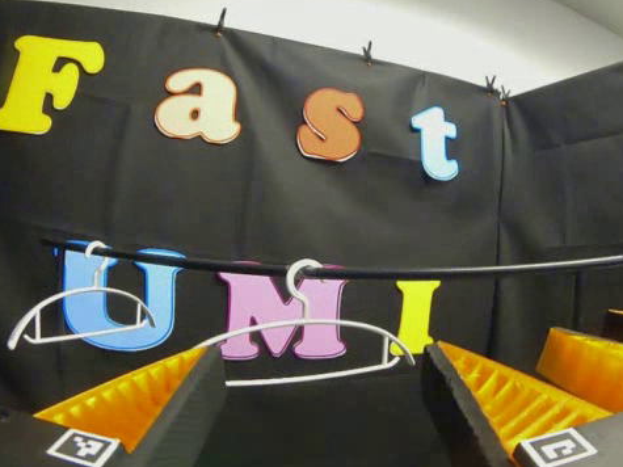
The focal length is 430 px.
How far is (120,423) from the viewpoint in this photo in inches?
4.75

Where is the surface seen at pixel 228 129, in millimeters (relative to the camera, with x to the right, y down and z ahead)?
(-225, -312, 1078)

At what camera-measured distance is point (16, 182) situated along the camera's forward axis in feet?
2.869

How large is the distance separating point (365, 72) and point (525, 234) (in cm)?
76.1

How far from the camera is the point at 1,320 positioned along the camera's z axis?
2.764 feet

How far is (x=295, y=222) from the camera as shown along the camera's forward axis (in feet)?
3.654

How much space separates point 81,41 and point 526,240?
1.460 meters

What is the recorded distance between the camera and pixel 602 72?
41.33 inches

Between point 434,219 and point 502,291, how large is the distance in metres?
0.377

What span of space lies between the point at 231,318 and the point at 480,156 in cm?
97.7

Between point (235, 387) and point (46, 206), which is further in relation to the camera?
point (235, 387)

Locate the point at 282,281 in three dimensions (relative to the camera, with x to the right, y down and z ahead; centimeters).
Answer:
(-7.4, 14.1, 107.2)

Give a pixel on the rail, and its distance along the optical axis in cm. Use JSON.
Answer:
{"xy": [404, 272], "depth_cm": 51.6}

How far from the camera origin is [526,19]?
1962 millimetres

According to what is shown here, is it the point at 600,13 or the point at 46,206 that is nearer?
the point at 46,206

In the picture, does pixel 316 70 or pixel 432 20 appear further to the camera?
pixel 432 20

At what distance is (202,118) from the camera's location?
105.6cm

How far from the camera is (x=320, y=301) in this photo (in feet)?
3.646
